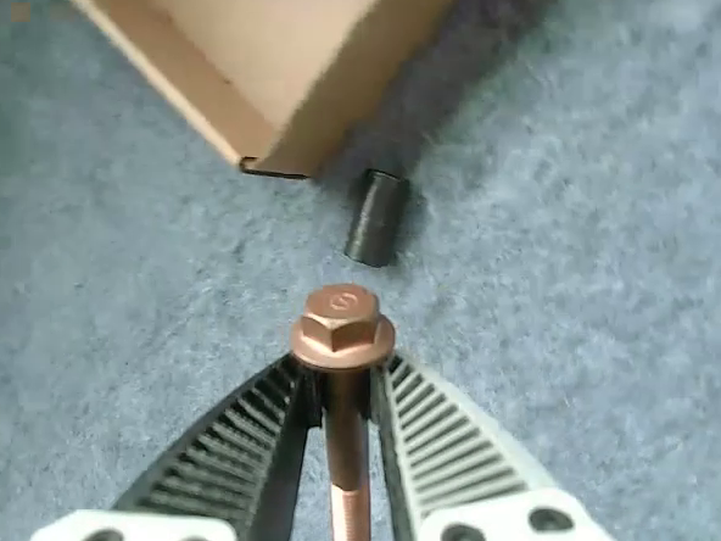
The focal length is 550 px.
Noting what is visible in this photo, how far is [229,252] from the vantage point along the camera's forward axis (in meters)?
0.25

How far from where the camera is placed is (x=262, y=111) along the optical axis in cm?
23.0

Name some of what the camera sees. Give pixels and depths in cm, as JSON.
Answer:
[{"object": "spare sleeve", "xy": [379, 215], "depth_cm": 20.2}]

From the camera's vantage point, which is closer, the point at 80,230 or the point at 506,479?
the point at 506,479

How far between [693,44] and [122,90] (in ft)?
0.76

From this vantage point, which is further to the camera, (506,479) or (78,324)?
(78,324)

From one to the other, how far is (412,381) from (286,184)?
0.14 meters

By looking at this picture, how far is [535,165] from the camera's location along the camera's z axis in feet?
0.64

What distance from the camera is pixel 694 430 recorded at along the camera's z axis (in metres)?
0.18

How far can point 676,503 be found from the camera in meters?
0.19

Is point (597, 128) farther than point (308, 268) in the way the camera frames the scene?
No

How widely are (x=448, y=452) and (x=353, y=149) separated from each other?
6.00 inches

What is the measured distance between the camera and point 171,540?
0.07 metres

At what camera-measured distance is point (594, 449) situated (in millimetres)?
197

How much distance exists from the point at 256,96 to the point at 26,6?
0.473ft

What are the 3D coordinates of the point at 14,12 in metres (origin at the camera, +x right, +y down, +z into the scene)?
(-0.175, -0.130, 0.279)

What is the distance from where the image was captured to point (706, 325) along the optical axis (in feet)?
0.59

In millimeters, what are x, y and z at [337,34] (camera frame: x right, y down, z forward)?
(-9, -91, 213)
